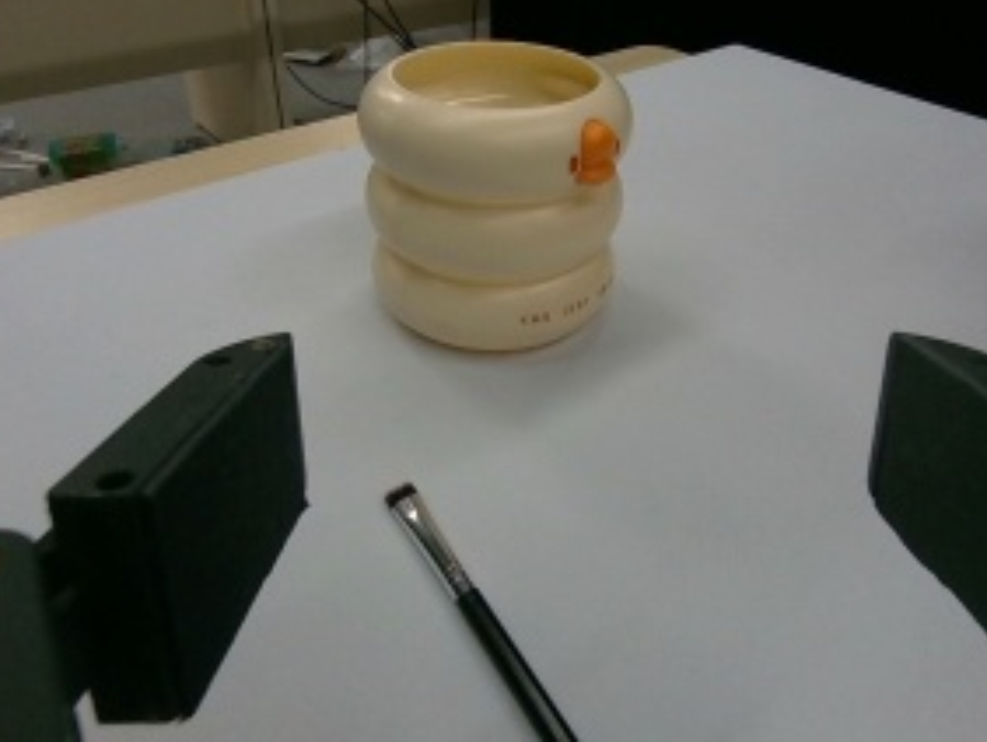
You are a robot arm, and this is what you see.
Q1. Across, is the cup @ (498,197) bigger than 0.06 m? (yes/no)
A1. yes

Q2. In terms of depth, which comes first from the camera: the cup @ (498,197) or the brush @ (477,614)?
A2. the brush

